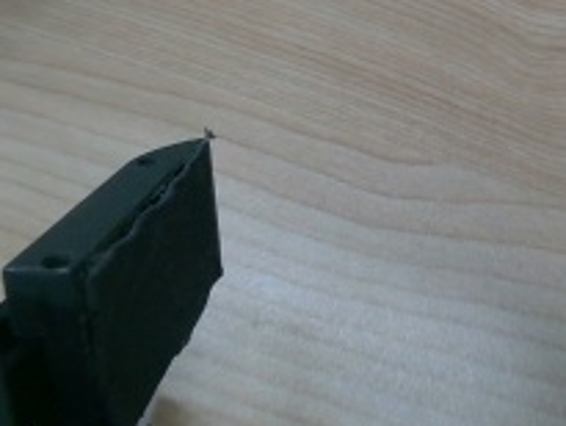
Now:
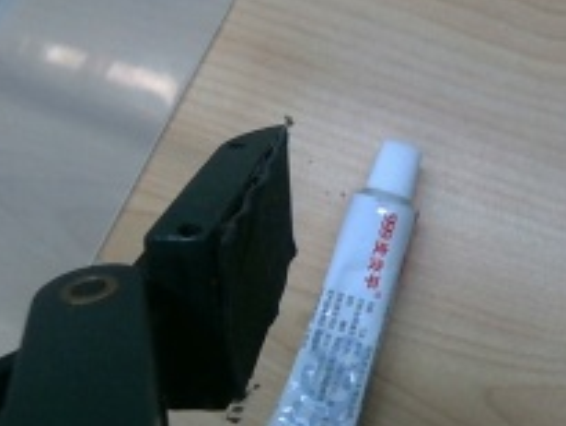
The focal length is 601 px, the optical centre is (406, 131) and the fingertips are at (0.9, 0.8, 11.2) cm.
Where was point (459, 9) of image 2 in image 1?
[266, 158]
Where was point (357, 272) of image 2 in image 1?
out of view
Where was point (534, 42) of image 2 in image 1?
[366, 203]
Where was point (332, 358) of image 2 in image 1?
out of view
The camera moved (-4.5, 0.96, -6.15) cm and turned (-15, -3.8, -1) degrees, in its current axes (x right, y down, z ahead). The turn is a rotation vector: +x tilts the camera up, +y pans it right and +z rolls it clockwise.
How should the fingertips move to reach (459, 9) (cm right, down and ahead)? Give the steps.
Same point in image 1: (266, 158)
Lens distortion: small
Without the rotation = (266, 158) rotated by (15, 3.8, 1) degrees = (306, -3)
Disparity in x = 306 − 459 = -153 px
Pixels from centre = 306 − 406 = -100 px
Depth = (focal length × move right − pixels from centre × move ahead) ÷ disparity = (601 × (-4.5) − (-100) × (-6.15)) ÷ (-153) = (-2704.5 − 615) ÷ (-153) = -3319.5 ÷ (-153) = 21.7 cm
Right of the camera = (x − centre x) × depth ÷ focal length = (459 − 406) × 21.7 ÷ 601 = 1.9 cm
Down from the camera = (y − centre y) × depth ÷ focal length = (9 − 131) × 21.7 ÷ 601 = -4.4 cm
From the fingertips = (right, down, depth) − fingertips = (1.9, -4.4, 21.7) − (0.9, 0.8, 11.2) = (1.0, -5.2, 10.5) cm
Is that point where the fingertips would close? no
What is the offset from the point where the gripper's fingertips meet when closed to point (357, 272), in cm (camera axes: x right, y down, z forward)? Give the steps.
Same point in image 1: out of view, so can't triangulate
Depth by eye ≈ 17.4 cm
Right of the camera = (x − centre x) × depth ÷ focal length = (357 − 406) × 17.4 ÷ 601 = -1.4 cm
Down from the camera = (y − centre y) × depth ÷ focal length = (272 − 131) × 17.4 ÷ 601 = 4.1 cm
From the fingertips = (right, down, depth) − fingertips = (-1.4, 4.1, 17.4) − (0.9, 0.8, 11.2) = (-2.3, 3.3, 6.2) cm
Is that point where the fingertips would close? no
